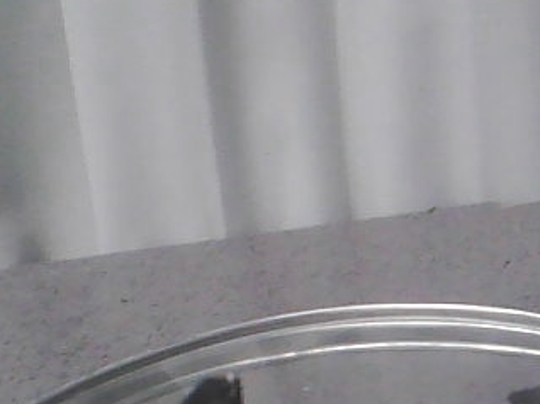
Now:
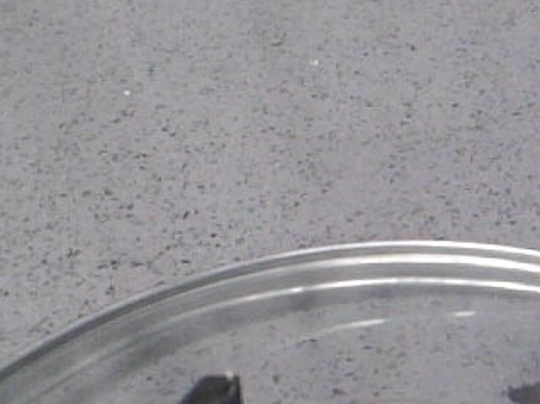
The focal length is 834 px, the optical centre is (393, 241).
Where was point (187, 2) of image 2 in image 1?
[204, 327]
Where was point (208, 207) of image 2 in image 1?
out of view
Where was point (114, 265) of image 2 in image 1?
out of view
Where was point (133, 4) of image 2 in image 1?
[161, 329]
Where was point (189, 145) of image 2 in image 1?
out of view
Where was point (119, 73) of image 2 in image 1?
hidden
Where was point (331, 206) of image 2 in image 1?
out of view
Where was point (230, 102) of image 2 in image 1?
out of view
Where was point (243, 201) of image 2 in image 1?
out of view
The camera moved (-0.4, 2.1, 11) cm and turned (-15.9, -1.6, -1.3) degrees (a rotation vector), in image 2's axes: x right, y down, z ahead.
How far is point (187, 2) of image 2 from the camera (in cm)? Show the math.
Match in image 1: (204, 327)
Lens distortion: small
With the camera's turn undone = (204, 327) rotated by (15.9, 1.6, 1.3) degrees = (227, 90)
Disparity in y = 90 - 2 = 88 px
Pixels from centre = 90 - 241 = -151 px
Depth = (focal length · move down - pixels from centre · move ahead) / disparity = (834 · 2.1 - (-151) · 11) / 88 = (1751.4 - (-1661)) / 88 = 3412.4 / 88 = 38.8 cm
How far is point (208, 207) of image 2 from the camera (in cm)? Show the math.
Match in image 1: out of view, so can't triangulate
Depth ≈ 26.9 cm
